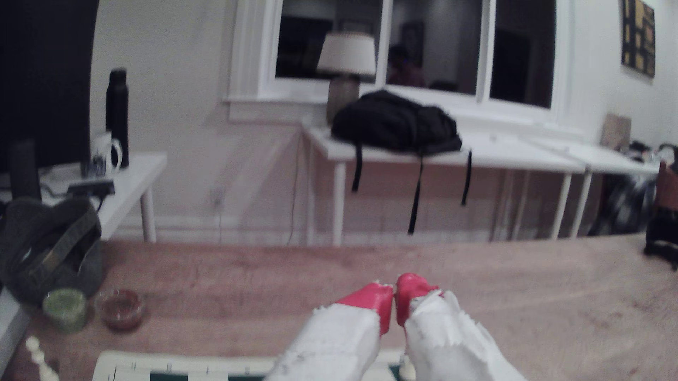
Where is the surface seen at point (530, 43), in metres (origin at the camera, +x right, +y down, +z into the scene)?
(0.853, -0.765, 1.857)

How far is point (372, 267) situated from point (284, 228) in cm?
135.9

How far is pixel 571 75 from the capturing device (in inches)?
75.29

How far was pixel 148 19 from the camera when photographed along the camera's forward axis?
4.811 feet

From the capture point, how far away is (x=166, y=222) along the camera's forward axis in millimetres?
1768

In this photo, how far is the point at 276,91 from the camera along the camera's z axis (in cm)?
168.4

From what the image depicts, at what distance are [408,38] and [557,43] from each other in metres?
0.809

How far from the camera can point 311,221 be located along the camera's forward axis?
6.219ft

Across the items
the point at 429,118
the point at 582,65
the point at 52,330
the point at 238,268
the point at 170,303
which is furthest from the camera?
the point at 582,65

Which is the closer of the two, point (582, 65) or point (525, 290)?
point (525, 290)

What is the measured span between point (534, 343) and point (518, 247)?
266 mm

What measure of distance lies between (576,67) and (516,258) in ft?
5.769

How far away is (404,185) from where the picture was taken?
1901mm

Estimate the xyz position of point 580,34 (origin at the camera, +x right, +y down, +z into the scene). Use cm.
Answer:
(118.8, -87.6, 185.5)

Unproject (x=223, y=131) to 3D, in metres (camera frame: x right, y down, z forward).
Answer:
(-0.540, -0.276, 1.695)

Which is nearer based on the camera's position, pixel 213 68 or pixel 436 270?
pixel 436 270

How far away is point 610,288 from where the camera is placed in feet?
1.769

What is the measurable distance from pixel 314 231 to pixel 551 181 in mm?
1220

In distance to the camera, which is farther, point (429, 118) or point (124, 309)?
point (429, 118)

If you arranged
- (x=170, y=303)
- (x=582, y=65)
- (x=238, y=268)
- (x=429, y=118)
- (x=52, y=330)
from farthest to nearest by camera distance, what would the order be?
(x=582, y=65)
(x=429, y=118)
(x=238, y=268)
(x=170, y=303)
(x=52, y=330)

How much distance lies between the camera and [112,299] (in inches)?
14.93

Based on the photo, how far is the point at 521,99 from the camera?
6.354 feet

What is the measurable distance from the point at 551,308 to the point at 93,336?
53.1 centimetres
